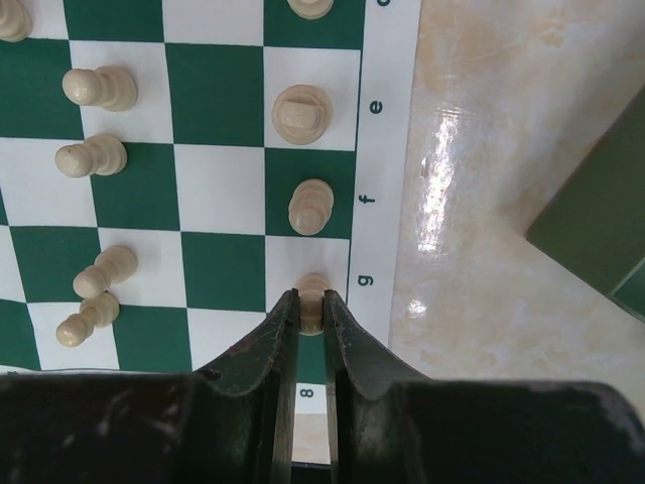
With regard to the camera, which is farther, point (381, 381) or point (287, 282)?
point (287, 282)

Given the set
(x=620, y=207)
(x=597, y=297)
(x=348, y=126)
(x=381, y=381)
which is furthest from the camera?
(x=597, y=297)

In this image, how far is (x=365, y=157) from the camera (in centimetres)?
15.8

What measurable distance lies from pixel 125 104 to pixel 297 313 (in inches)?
4.07

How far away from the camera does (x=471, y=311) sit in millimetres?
180

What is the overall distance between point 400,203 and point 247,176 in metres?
0.064

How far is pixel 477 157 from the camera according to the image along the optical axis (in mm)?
158

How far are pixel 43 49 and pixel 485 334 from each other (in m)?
0.219

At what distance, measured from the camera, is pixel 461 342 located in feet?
0.609

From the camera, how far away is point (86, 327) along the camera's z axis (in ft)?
0.536

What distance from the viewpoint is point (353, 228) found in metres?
0.168

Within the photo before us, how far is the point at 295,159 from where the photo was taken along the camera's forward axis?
160mm

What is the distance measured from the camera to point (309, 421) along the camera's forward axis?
0.204 meters

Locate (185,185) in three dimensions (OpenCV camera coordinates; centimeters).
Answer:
(-5.7, -2.5, 16.4)

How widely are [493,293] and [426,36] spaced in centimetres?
11.1

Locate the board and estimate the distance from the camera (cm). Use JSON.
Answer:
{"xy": [387, 132], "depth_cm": 15.5}

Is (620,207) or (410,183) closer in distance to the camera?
(620,207)

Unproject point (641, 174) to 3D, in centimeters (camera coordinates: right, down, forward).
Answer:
(10.2, -2.2, 12.5)
